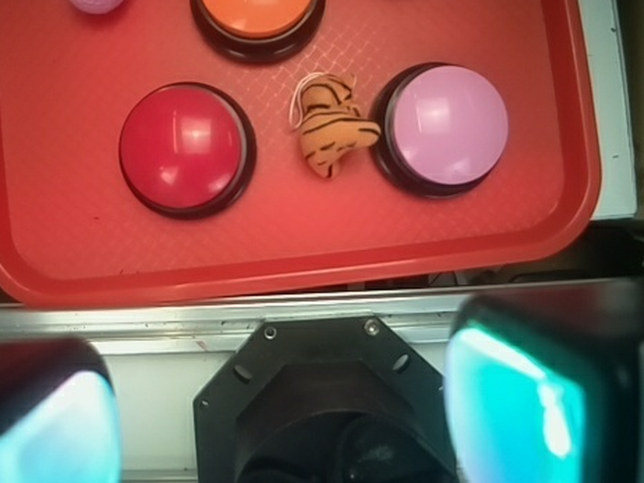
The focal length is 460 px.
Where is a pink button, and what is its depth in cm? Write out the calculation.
Location: (443, 127)
Edge pixels: (408, 83), (491, 166)
Size in pixels = √((491 - 408)² + (166 - 83)²) = 117 px
Physical size ≈ 7.3 cm
Depth = focal length × physical size / size in pixels = 460 × 7.3 / 117 = 28.7 cm
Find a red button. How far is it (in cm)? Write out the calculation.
Location: (183, 147)
Edge pixels: (119, 151), (254, 151)
Size in pixels = 254 - 119 = 135 px
Physical size ≈ 8.5 cm
Depth = focal length × physical size / size in pixels = 460 × 8.5 / 135 = 29.0 cm
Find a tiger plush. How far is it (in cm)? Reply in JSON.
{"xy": [331, 127], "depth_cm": 27.0}
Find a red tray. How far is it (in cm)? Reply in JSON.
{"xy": [31, 265], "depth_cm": 30.5}
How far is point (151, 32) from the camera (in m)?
0.310
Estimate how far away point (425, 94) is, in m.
0.281
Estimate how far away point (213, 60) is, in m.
0.310
